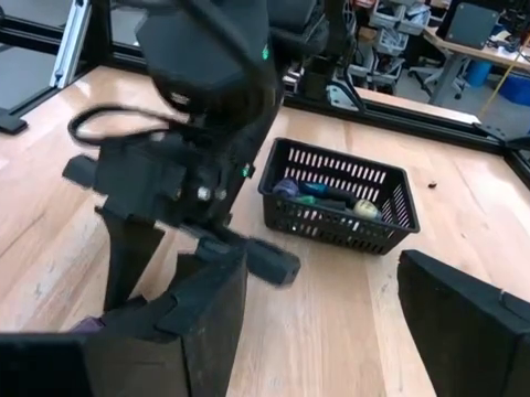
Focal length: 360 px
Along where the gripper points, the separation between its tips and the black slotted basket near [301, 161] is 30.4 centimeters.
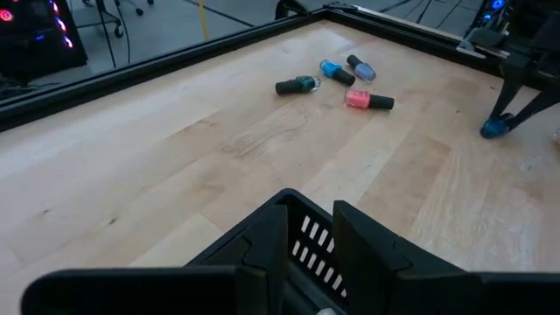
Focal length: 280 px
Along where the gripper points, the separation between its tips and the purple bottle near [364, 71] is 34.5 centimeters.
